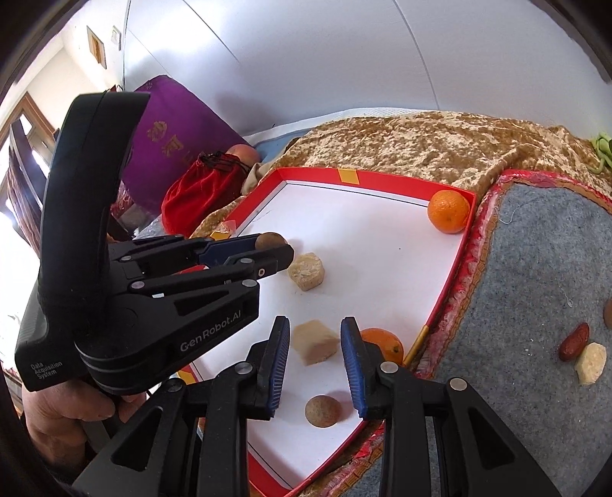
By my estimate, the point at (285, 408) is 0.146 meters from the camera.
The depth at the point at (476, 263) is 0.134 meters.
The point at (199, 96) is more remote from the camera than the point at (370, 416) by 0.512 meters.
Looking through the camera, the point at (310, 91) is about 0.380 meters away.
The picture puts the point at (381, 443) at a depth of 0.100 meters.
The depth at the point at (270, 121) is 0.539 meters.
